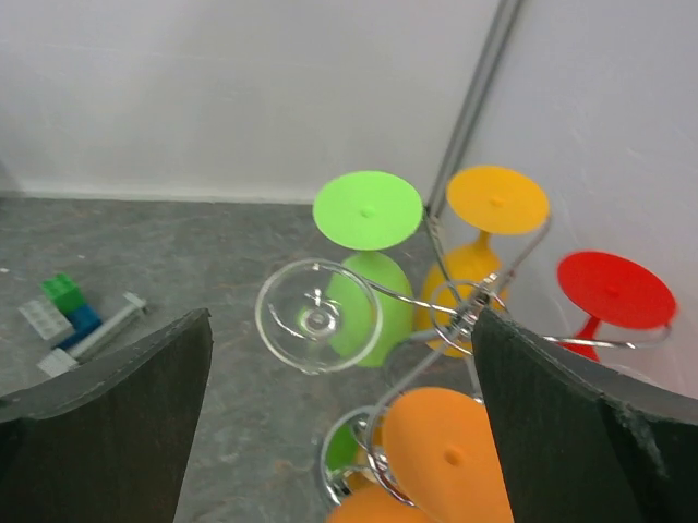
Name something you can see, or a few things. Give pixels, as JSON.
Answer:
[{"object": "clear wine glass", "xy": [319, 316]}, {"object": "green wine glass", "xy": [369, 209]}, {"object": "yellow wine glass", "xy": [496, 199]}, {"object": "red wine glass", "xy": [615, 289]}, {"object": "wine glass rack", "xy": [459, 307]}, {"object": "orange wine glass", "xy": [443, 446]}]

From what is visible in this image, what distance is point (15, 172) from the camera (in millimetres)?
740

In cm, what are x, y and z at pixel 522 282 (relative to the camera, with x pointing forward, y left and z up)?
(60.5, -22.3, -2.7)

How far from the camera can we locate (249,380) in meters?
0.594

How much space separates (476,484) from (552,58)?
0.505 meters

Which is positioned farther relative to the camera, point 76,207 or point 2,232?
point 76,207

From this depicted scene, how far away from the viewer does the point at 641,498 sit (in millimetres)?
65

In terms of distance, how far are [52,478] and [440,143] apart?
2.553 feet

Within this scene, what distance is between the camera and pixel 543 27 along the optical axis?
563 millimetres

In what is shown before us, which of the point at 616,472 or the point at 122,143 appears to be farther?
the point at 122,143

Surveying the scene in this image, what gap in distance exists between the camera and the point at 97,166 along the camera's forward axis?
0.747 m

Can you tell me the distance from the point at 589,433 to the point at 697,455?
0.97 inches

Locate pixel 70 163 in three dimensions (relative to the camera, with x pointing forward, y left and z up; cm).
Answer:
(73.9, 44.1, 15.4)

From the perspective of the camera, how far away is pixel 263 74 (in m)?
0.666

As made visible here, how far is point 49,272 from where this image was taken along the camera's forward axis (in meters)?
0.657

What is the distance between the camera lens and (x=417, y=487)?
20.9cm

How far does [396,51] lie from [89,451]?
67.7cm

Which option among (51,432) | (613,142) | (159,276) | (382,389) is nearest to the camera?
(51,432)
